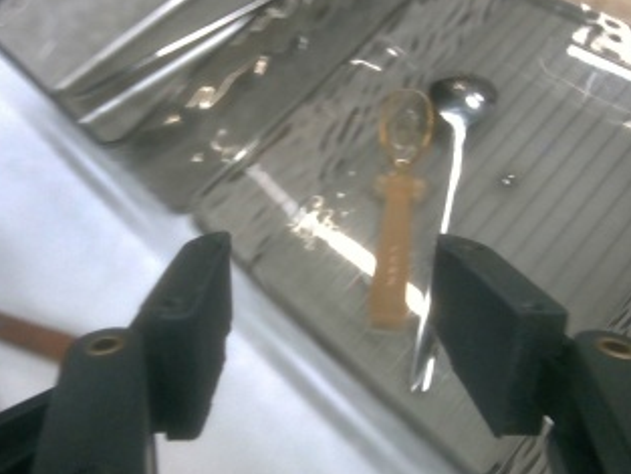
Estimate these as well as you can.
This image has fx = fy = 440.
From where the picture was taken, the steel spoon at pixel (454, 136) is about 0.249 m away.
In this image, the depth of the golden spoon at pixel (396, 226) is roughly 0.223 m.
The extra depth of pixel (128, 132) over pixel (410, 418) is 0.081 m.
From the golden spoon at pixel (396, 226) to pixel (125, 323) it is 0.153 m.
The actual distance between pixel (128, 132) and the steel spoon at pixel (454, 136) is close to 0.203 m.
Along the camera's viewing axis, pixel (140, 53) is 0.305 m out.
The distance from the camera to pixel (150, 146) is 0.273 m.
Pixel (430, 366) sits 0.206 m from the camera.
